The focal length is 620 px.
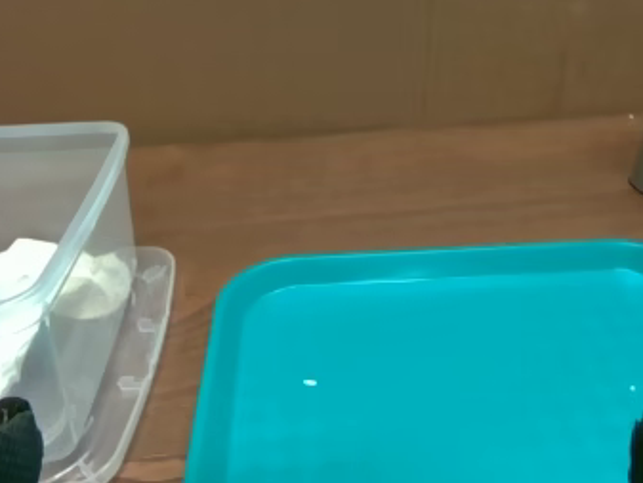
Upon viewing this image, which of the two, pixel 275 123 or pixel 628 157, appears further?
pixel 275 123

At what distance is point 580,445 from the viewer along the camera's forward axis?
0.291 meters

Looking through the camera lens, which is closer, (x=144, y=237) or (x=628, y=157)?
(x=144, y=237)

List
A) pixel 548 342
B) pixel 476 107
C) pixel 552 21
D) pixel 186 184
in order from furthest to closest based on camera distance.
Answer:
pixel 476 107 > pixel 552 21 > pixel 186 184 > pixel 548 342

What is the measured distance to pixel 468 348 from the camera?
351mm

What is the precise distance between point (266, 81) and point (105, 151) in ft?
0.806

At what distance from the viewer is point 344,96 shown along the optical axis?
60.2 centimetres

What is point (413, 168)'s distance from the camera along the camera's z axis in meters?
0.548

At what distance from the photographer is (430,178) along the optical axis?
52.9 cm

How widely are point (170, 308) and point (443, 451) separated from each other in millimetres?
186

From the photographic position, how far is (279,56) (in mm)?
574

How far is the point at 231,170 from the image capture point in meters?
0.557

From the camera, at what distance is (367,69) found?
1.928ft

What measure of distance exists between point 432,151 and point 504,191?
0.308 feet

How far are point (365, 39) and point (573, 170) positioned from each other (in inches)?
8.81

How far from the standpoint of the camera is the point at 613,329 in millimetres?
357

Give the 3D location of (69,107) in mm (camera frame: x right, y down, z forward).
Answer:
(-237, -126, 586)

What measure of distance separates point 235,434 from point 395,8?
41.2 cm

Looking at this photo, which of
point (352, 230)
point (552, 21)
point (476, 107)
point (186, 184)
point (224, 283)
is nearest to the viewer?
point (224, 283)

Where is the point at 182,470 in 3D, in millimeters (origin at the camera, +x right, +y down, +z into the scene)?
(-64, 106, 293)

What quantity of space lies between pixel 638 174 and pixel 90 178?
42.0 centimetres

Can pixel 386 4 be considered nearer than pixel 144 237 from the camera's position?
No

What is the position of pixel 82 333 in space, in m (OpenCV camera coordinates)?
(-0.116, 0.044, 0.308)
